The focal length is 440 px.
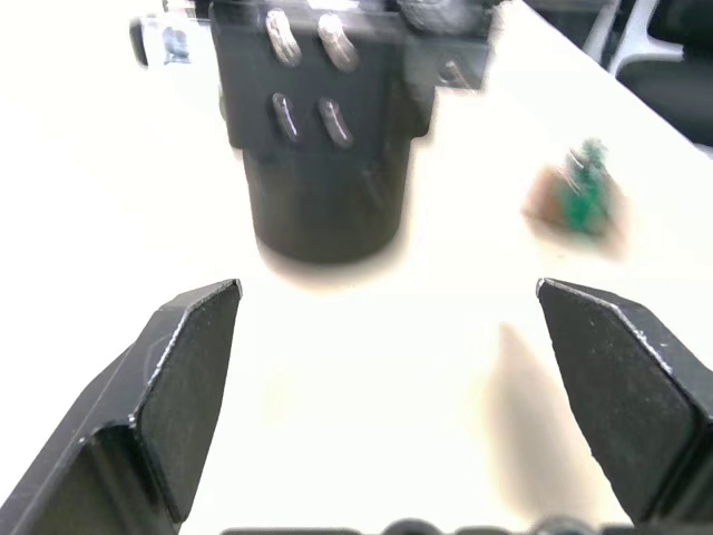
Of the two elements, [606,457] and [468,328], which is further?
[468,328]

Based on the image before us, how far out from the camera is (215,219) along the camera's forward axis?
146 millimetres

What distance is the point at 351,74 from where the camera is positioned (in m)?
0.084

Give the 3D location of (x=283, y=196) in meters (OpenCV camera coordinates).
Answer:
(-0.018, -0.018, 0.110)

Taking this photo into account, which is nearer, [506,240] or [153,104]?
[506,240]

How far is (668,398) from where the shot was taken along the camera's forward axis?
0.061 metres

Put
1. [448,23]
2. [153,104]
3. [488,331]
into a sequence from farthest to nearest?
[153,104], [488,331], [448,23]

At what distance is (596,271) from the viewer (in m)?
0.136

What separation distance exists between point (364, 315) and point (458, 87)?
0.060m

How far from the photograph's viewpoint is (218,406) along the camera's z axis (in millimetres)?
88

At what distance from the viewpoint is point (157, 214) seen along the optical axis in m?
0.146

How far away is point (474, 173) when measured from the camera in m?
0.173

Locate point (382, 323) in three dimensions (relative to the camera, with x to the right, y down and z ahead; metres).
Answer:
(0.007, 0.015, 0.117)

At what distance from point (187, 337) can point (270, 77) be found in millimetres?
51

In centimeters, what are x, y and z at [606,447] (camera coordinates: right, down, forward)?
(4.3, 3.1, 7.5)

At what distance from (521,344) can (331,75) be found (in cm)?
8.0

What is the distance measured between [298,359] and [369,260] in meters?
0.040

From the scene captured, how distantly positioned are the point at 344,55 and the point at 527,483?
9.1 centimetres

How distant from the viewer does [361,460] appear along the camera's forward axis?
0.090 meters

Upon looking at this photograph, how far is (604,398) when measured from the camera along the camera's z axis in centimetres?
7.5

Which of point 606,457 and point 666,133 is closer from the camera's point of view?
point 606,457

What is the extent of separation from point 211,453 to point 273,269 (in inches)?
2.22

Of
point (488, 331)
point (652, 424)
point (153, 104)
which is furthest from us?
point (153, 104)
